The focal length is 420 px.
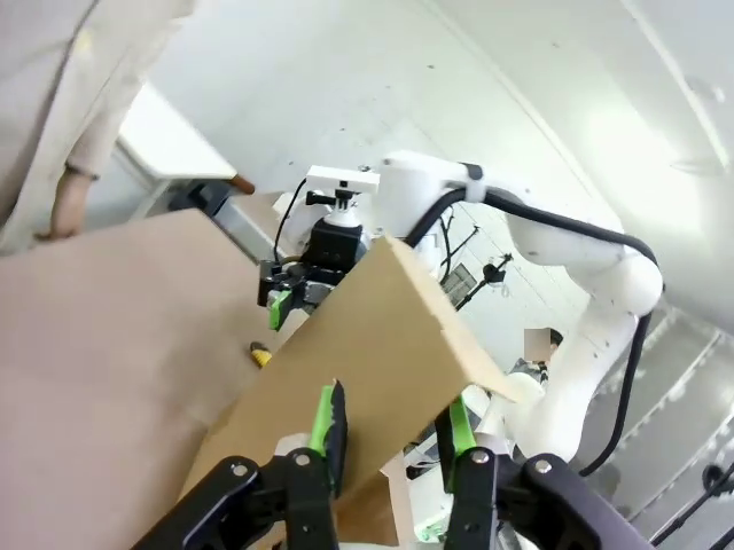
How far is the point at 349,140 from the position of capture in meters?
2.956

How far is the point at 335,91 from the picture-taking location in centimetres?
283.9

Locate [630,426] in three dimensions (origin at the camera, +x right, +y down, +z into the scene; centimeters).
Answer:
(198.8, 110.3, 257.8)

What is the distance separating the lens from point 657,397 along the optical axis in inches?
100.39

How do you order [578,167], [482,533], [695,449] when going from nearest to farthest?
1. [482,533]
2. [695,449]
3. [578,167]

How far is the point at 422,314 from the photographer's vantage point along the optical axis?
186 mm

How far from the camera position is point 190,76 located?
1.937 metres

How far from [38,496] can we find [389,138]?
10.048 ft

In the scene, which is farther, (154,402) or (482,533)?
(154,402)

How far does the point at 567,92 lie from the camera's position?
7.774 feet

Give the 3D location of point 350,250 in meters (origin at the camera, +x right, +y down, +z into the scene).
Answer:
(-0.018, -0.032, 0.427)

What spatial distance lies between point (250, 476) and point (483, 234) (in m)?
3.246

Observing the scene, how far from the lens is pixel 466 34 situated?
2.746 m

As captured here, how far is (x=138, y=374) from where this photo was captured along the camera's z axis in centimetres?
36.2

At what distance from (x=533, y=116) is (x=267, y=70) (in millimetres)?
2057

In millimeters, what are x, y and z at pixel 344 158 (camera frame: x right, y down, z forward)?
(-171, -910, 2990)

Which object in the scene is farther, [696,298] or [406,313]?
[696,298]

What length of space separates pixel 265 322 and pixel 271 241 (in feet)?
3.333

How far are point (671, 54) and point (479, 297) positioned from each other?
7.981 feet

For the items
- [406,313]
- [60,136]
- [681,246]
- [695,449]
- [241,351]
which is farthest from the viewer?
[681,246]

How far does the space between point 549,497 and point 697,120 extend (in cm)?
229.7

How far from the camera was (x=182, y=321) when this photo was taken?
49.0cm

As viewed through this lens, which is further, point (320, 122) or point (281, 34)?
point (320, 122)
